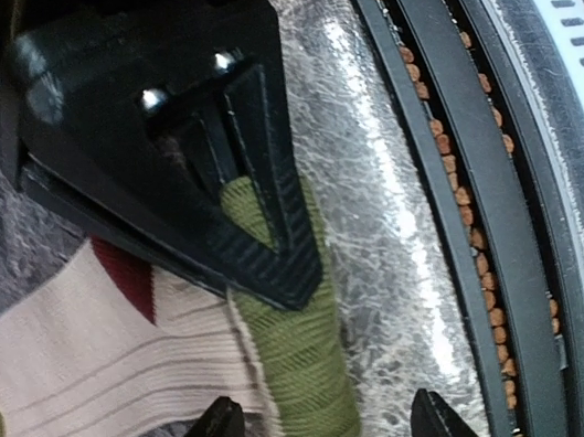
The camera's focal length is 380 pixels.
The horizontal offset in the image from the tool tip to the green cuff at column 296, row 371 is 8 millimeters left.
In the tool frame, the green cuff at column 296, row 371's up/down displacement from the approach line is 13 millimeters up.
